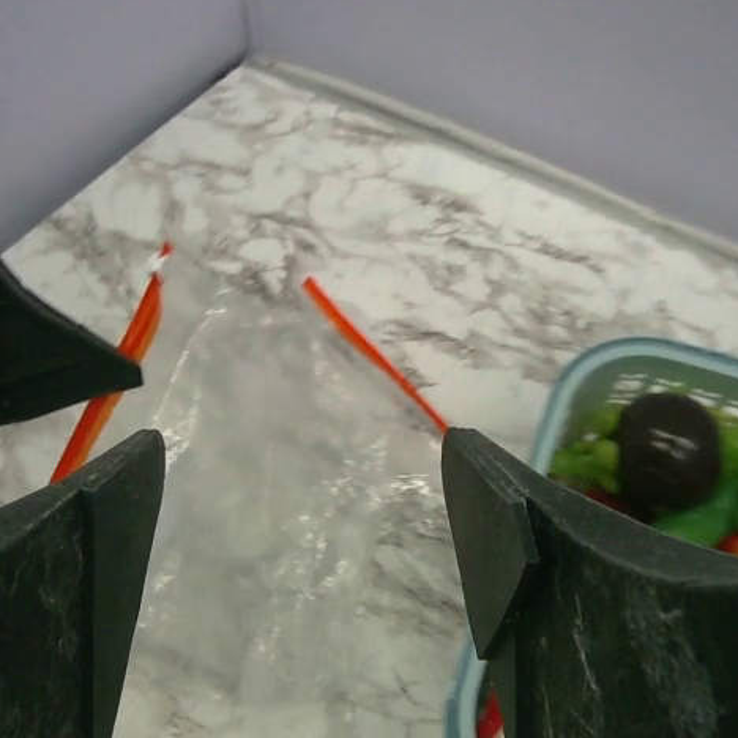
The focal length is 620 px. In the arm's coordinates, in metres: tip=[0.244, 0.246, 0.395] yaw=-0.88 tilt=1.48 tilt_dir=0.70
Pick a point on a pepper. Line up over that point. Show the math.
Pepper: at (704, 525)
Going straight down, the gripper lands at: (367, 669)
Error right in the image ≈ 0.189 m
Error up in the image ≈ 0.040 m
Image right, in the arm's axes = (cos(yaw), sin(yaw)) = (cos(-0.88), sin(-0.88)) = (0.637, -0.771)
Image up, in the arm's axes = (-sin(yaw), cos(yaw)) = (0.771, 0.637)
Move = error right * image right + error up * image up = 0.189 * (0.637, -0.771) + 0.040 * (0.771, 0.637) = (0.151, -0.120) m
Target = tip + move = (0.244, 0.246) + (0.151, -0.120) = (0.395, 0.126) m
Distance to move = sqrt(0.151^2 + (-0.120)^2) = 0.193 m
Lined up before moving (within 0.02 m)? 0.193 >= 0.02, so no
